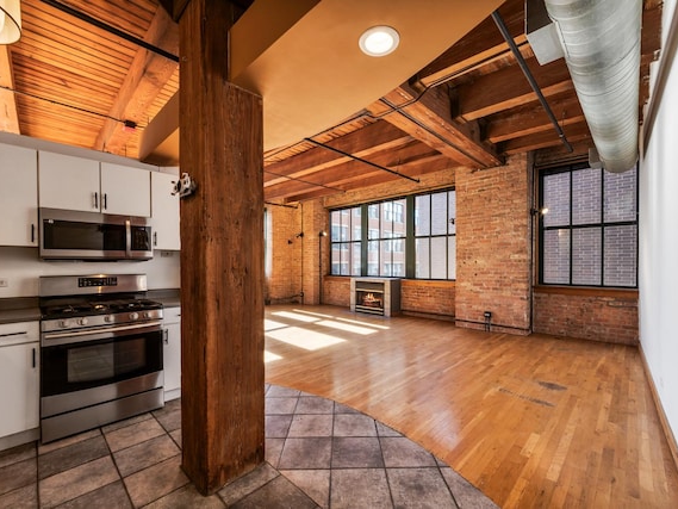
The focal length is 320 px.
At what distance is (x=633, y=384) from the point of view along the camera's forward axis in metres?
3.23

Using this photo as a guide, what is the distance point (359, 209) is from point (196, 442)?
23.8 feet

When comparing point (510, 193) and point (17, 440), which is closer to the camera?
point (17, 440)

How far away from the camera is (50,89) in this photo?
369 cm

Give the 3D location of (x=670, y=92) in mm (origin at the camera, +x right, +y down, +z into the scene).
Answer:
(2438, -1192, 2244)

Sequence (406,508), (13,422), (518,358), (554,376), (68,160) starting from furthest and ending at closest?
1. (518,358)
2. (554,376)
3. (68,160)
4. (13,422)
5. (406,508)

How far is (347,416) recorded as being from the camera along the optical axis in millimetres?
2663

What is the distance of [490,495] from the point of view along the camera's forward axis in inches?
69.5

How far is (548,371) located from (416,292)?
363 centimetres

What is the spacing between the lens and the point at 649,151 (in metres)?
3.32

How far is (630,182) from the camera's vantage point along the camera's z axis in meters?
4.67

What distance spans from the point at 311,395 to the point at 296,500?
4.47ft

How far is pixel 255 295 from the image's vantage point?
1991mm

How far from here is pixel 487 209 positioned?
5.64 meters

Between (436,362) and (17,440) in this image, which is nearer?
(17,440)

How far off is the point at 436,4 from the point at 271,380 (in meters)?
3.47

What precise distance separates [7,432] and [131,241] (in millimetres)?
1595

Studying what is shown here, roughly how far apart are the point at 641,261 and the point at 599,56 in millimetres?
3654

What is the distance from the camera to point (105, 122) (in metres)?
4.58

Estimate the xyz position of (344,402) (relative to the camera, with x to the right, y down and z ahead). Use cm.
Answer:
(6, 138, 295)

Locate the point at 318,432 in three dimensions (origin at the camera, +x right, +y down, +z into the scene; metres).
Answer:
(-0.15, 1.37, 2.44)

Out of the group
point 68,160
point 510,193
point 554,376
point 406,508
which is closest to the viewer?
point 406,508

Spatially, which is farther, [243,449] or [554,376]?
[554,376]
